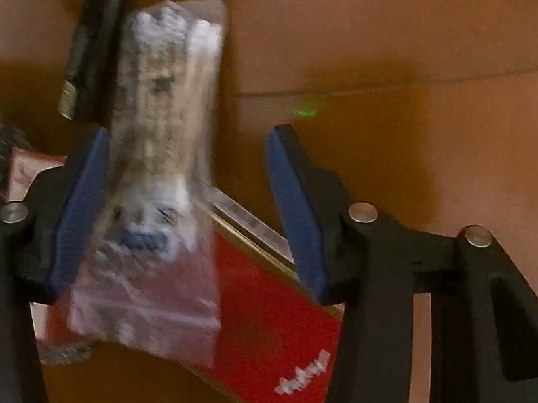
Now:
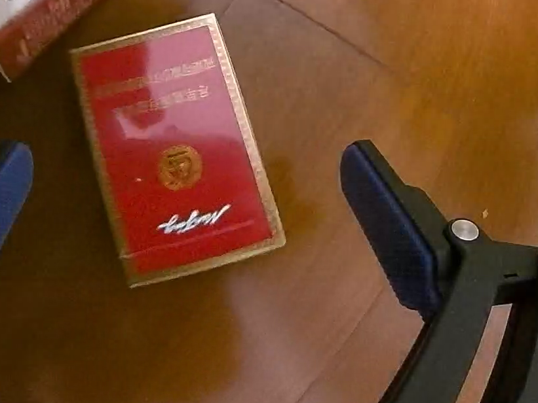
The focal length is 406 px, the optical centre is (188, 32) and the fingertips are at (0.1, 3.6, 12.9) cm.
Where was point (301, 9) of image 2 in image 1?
[312, 84]
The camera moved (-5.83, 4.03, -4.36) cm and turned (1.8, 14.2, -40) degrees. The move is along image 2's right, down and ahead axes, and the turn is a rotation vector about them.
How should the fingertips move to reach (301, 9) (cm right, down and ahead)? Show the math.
Match in image 1: (312, 84)
Lens distortion: small
Corrected for the turn = (312, 84) rotated by (-1.8, -14.2, 40) degrees = (152, 127)
Shift in x = 152 - 301 = -149 px
Pixels from centre = 152 - 188 = -36 px
Depth = (focal length * move right - pixels from centre * move ahead) / shift = (406 * (-5.83) - (-36) * (-4.36)) / (-149) = (-2366.98 - 156.96) / (-149) = -2523.94 / (-149) = 16.9 cm
Right of the camera: about 4.9 cm
Down from the camera: about -1.0 cm
From the fingertips = (right, down, depth) - fingertips = (4.9, -1.0, 16.9) - (0.1, 3.6, 12.9) = (4.8, -4.6, 4.0) cm
Would closing now pinch that exact spot? no
